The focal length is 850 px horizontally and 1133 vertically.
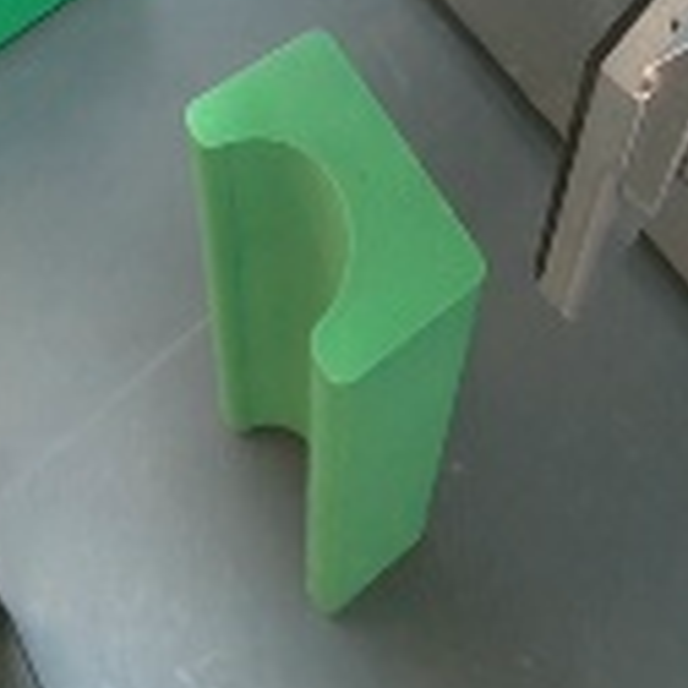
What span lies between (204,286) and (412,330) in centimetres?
13.3

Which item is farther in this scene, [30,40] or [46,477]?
[30,40]

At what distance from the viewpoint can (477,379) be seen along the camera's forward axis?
267 millimetres

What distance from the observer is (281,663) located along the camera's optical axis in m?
0.234

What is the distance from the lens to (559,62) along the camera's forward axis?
0.960 ft

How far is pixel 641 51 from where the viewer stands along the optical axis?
10.8cm

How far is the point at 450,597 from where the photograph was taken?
24.2 centimetres

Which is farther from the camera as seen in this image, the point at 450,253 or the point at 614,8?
the point at 614,8

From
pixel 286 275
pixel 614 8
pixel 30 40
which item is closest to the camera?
pixel 286 275

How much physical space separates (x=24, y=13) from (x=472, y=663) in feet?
0.764

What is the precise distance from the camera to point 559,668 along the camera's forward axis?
23.6cm

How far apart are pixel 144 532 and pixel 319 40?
12.0 centimetres

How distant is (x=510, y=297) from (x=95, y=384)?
0.133 metres

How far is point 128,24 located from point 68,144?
48mm

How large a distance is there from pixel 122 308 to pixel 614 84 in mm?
196

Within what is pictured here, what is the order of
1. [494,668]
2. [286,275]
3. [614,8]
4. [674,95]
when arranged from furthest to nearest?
[614,8] > [494,668] > [286,275] > [674,95]

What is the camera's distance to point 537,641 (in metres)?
0.238

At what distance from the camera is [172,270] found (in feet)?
0.913

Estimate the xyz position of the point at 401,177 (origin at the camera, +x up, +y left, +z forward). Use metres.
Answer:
(0.025, -0.011, 0.169)

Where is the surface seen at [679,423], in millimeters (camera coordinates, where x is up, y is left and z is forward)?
(-18, -102, 264)

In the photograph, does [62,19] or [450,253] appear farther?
[62,19]

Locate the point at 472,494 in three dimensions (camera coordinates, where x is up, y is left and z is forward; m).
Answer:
(-0.032, -0.037, 0.253)

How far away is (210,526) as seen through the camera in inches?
9.72
